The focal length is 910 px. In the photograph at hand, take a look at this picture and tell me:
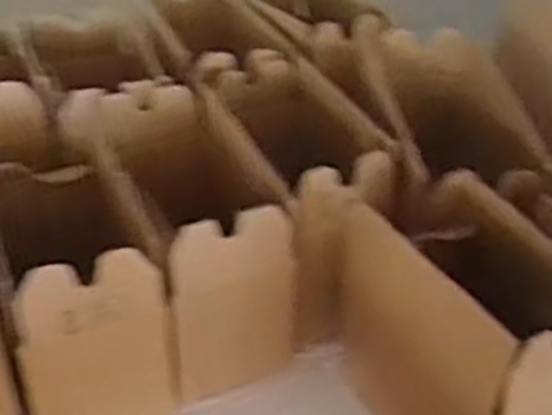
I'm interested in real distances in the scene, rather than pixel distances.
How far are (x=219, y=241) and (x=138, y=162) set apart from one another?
172mm

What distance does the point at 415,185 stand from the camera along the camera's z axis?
2.257ft

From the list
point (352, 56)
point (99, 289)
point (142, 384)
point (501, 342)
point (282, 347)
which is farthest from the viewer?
point (352, 56)

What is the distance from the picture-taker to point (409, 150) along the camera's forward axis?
692 mm

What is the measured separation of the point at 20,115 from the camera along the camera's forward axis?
0.766 meters

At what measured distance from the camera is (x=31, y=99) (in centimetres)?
77.0

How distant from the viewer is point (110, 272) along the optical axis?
581mm

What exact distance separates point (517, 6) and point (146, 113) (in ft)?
1.281

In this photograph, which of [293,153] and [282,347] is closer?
[282,347]

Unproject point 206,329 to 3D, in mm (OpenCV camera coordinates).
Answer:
(-50, 88, 656)

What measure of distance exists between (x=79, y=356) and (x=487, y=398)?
26.6cm

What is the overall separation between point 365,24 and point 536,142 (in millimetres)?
239

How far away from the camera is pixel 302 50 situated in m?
0.862

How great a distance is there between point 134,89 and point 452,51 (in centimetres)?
28.7

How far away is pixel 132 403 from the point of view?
661 mm

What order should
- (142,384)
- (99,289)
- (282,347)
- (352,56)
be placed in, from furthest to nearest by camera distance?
(352,56) → (282,347) → (142,384) → (99,289)

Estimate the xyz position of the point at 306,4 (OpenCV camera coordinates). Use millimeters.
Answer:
(36, -236, 1075)

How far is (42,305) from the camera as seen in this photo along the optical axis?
57.2cm

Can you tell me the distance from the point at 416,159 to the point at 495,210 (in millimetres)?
86

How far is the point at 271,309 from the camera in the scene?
68.6 centimetres

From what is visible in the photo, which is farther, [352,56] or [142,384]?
[352,56]

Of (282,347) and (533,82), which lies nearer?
(282,347)

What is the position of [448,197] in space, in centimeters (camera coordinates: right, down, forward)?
(12.5, -0.7, 66.4)
